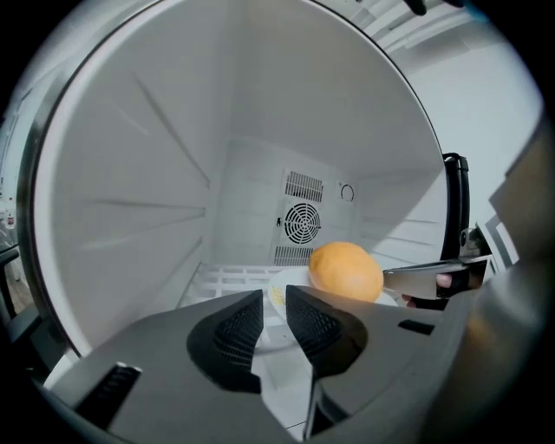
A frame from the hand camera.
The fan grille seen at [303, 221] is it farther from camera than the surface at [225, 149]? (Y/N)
Y
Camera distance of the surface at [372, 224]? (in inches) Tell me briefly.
Looks like 10.7 inches.
